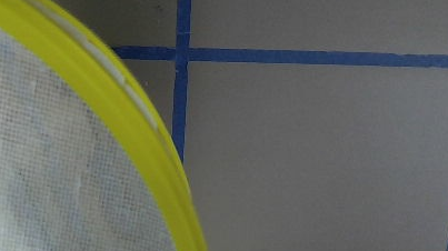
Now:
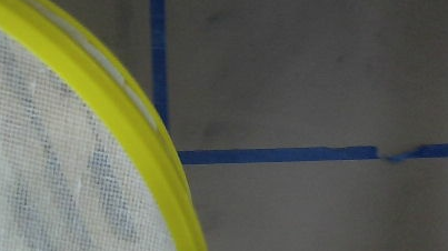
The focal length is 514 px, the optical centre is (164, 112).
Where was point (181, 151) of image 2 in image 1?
out of view
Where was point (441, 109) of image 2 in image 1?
[130, 10]
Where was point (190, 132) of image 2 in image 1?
out of view
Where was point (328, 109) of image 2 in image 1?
hidden
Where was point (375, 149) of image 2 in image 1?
hidden
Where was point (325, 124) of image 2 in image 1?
hidden
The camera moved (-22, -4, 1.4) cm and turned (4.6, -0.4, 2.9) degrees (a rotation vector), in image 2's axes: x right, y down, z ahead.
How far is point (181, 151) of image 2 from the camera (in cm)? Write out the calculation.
In image 1: out of view, so can't triangulate
Depth by eye ≈ 35.8 cm
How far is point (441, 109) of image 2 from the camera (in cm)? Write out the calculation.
In image 1: (130, 10)
Lens distortion: small
With the camera's turn undone = (130, 10) rotated by (-4.6, 0.4, -2.9) degrees = (130, 54)
Shift in x = 130 - 441 = -311 px
Pixels from centre = 130 - 164 = -34 px
Depth = (focal length * move right - pixels from centre * move ahead) / shift = (514 * (-22) - (-34) * 1.4) / (-311) = (-11308 - (-47.6)) / (-311) = -11260.4 / (-311) = 36.2 cm
